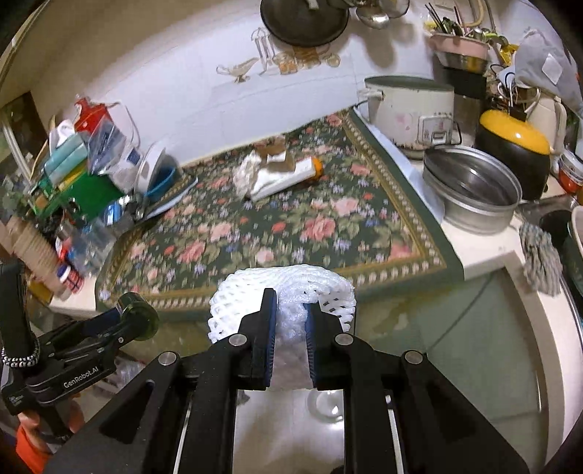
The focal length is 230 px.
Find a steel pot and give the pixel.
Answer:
[473, 188]

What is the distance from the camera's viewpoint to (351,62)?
0.494m

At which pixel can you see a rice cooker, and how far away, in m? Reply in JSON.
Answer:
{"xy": [408, 111], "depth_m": 0.382}

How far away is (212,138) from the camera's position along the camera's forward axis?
651 millimetres

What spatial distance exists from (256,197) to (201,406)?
46.4 centimetres

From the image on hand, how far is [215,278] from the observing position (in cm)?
36.2

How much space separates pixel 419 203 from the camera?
0.374 meters

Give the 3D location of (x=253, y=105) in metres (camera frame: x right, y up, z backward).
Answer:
(-0.113, 0.393, -0.588)

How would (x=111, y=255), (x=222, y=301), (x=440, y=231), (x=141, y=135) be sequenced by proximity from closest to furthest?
(x=222, y=301) → (x=440, y=231) → (x=111, y=255) → (x=141, y=135)

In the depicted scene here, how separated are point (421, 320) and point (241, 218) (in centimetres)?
40.7

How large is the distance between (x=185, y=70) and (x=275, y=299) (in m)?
0.703

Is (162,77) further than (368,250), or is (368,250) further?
(162,77)

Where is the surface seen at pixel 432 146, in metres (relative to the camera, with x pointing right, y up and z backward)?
(0.324, 0.209, -0.414)

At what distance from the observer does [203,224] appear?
0.480m

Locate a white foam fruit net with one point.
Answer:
[285, 291]

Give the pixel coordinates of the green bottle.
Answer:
(140, 315)

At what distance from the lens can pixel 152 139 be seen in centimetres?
61.4

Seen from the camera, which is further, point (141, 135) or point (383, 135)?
point (141, 135)

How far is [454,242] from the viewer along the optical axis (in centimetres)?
29.9

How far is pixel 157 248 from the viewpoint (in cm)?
46.0

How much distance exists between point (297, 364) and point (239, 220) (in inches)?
14.97
